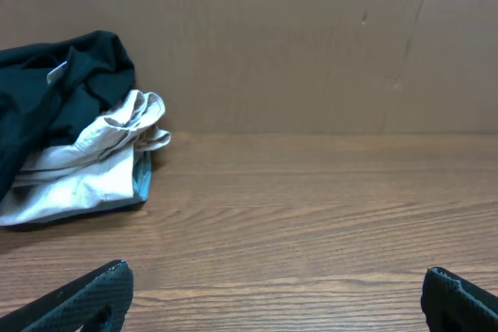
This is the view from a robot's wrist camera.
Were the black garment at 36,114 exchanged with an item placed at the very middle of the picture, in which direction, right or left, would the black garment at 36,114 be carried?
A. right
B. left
A. right
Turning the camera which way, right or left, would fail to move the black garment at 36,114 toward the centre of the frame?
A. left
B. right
B. right
